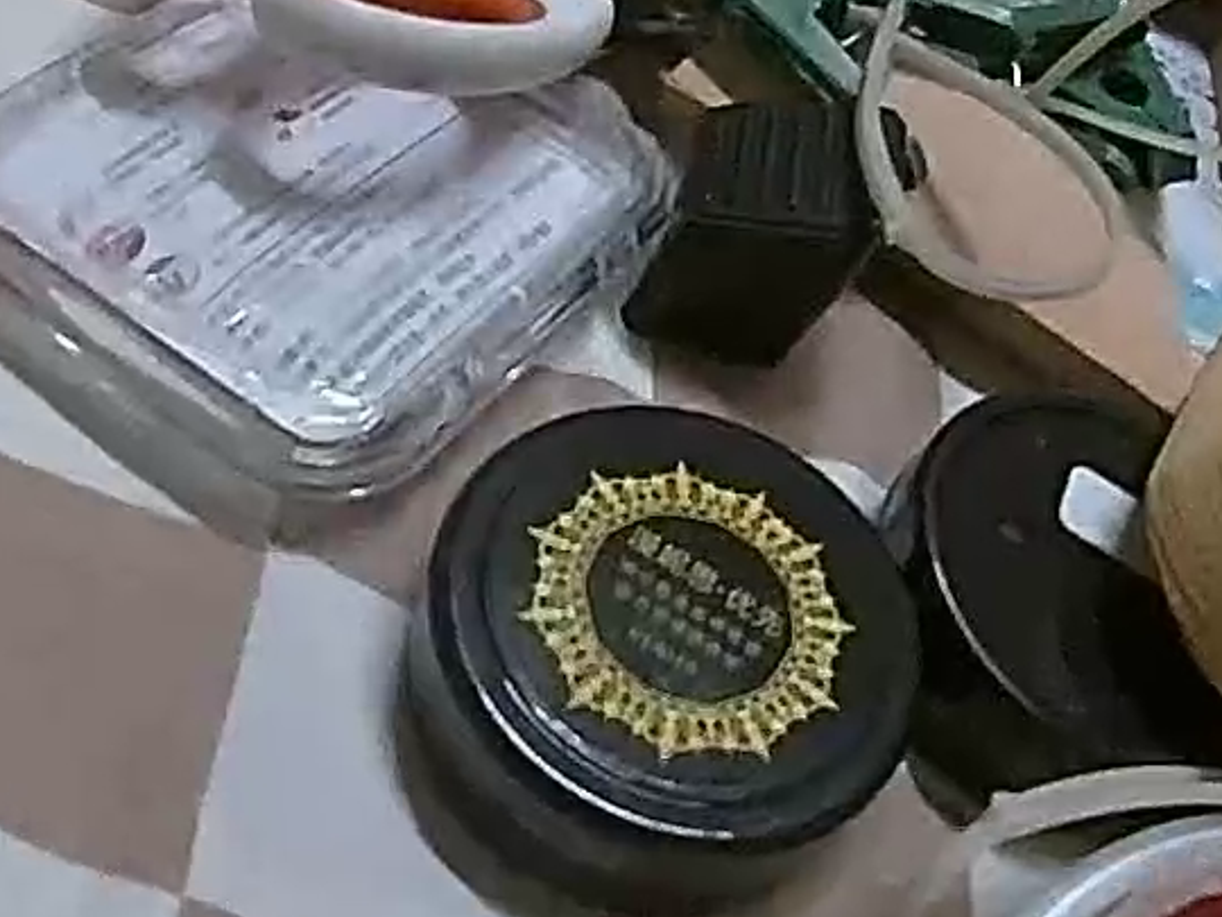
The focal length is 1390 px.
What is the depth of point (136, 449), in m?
0.14
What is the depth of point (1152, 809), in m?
0.14
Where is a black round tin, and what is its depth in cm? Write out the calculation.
Pixel: (655, 628)
Edge pixels: (424, 593), (907, 733)
Apparent size = sqrt((907 - 424)**2 + (733 - 593)**2) = 503 px
True size ~ 4.7 cm
Depth = focal length * true size / apparent size = 1390 * 4.7 / 503 = 13.0 cm
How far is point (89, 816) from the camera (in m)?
0.12
